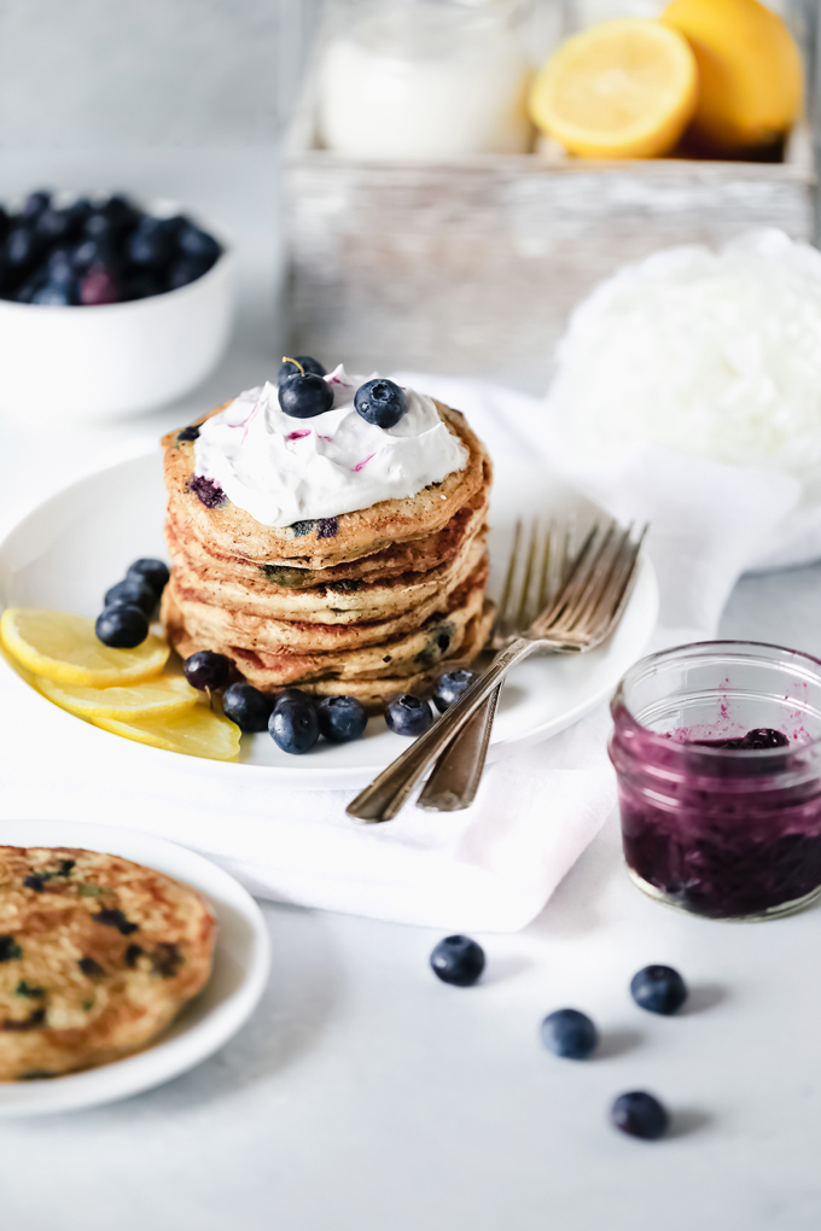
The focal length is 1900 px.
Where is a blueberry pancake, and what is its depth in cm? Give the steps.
Position in the image: (329, 540)
Edges: (167, 519), (487, 559)
Size in the image = sqrt((487 - 167)^2 + (559 - 519)^2) = 322 px
Actual size: about 10.2 cm
Distance = focal length * actual size / size in the image = 1900 * 10.2 / 322 = 60.2 cm
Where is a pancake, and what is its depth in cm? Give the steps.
Position in the image: (325, 531)
Edges: (182, 524), (488, 484)
Size in the image = sqrt((488 - 182)^2 + (524 - 484)^2) = 309 px
Actual size: about 9.6 cm
Distance = focal length * actual size / size in the image = 1900 * 9.6 / 309 = 59.0 cm
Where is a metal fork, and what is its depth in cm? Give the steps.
Position in the image: (548, 632)
Edges: (356, 817), (644, 532)
Size in the image = sqrt((644 - 356)^2 + (817 - 532)^2) = 405 px
Actual size: about 13.6 cm
Distance = focal length * actual size / size in the image = 1900 * 13.6 / 405 = 63.8 cm
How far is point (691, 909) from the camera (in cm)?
54.1
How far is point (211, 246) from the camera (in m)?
0.83
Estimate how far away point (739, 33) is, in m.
0.82
